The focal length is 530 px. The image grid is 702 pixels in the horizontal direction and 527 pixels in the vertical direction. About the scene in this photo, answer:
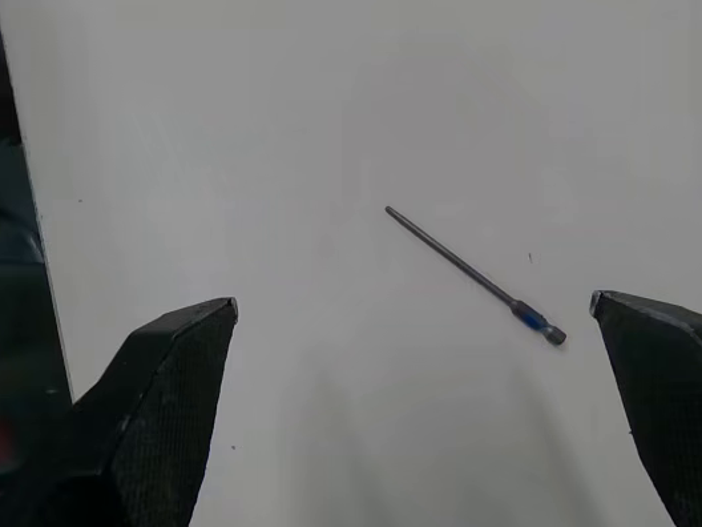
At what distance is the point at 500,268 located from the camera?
0.733 ft

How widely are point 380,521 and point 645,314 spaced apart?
0.448 feet

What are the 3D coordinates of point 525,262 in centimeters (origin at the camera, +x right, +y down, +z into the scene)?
(7.7, 0.0, 22.4)

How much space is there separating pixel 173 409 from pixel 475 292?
0.166 m

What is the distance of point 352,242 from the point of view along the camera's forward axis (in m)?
0.223

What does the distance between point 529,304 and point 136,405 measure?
185 millimetres

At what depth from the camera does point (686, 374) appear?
0.232 ft

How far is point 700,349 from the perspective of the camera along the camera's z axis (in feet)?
0.224

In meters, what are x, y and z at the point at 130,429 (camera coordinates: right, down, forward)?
(-0.026, 0.020, 0.062)

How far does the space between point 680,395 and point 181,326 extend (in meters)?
0.074

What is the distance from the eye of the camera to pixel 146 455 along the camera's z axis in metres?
0.065

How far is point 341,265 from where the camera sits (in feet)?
0.718

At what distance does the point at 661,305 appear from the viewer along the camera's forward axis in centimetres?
8.6

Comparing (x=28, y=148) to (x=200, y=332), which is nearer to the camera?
(x=200, y=332)

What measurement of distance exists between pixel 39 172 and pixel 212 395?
18.6 cm

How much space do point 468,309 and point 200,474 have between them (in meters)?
0.154

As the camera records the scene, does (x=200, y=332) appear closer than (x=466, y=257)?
Yes

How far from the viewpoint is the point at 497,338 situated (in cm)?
21.2

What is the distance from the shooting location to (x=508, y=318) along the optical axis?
0.215 meters

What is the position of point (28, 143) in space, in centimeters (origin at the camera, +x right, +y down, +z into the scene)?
(-14.2, -5.3, 23.1)
